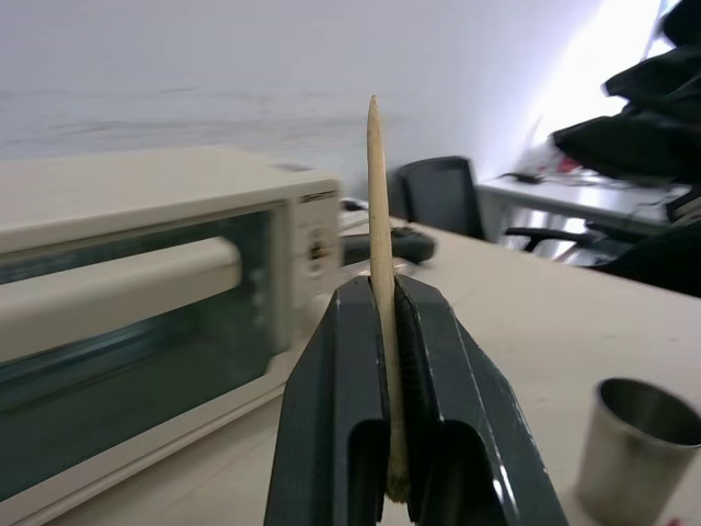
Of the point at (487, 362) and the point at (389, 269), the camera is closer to the point at (487, 362).
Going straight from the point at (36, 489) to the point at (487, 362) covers 28 cm.
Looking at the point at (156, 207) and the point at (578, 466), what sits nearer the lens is the point at (156, 207).
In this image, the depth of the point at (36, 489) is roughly 24 cm.
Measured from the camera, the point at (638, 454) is 26 cm away.
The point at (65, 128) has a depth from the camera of 59 cm.
